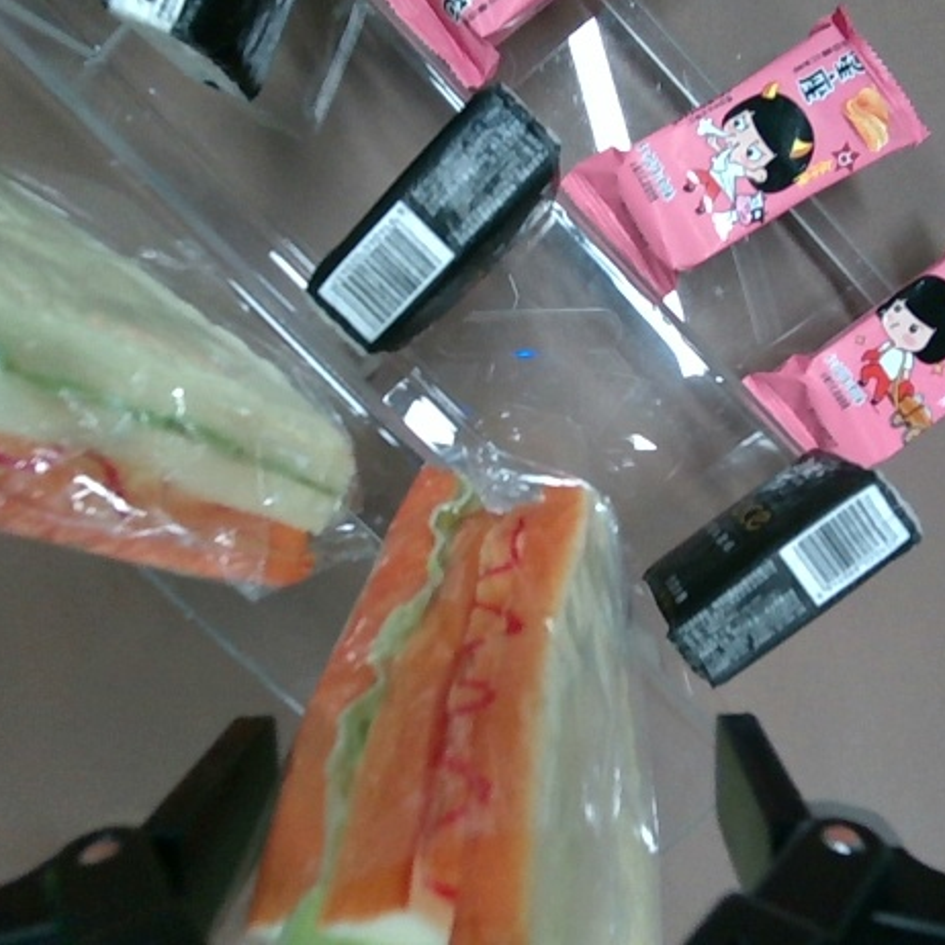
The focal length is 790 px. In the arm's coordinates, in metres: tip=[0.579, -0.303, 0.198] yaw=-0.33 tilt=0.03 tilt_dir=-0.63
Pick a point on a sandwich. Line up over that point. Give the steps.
Sandwich: pixel (475, 741)
Going straight down, the gripper lands at: (503, 725)
Gap right in the picture ≈ -0.004 m
Gap up in the picture ≈ 0.010 m (measured in the arm's xy plane; from this camera angle, the point appears below the landing spot)
Picture right, in the arm's axes = (cos(yaw), sin(yaw)) = (cos(-0.33), sin(-0.33)) = (0.946, -0.324)
Picture up, in the arm's axes = (-sin(yaw), cos(yaw)) = (0.324, 0.946)
Move = gap right × picture right + gap up × picture up = -0.004 × (0.946, -0.324) + 0.010 × (0.324, 0.946) = (-0.001, 0.011) m
Target = tip + move = (0.579, -0.303) + (-0.001, 0.011) = (0.578, -0.292) m
Length of the move = √((-0.001)² + 0.011²) = 0.011 m
Lined up before moving (within 0.02 m)? 0.011 < 0.02, so yes
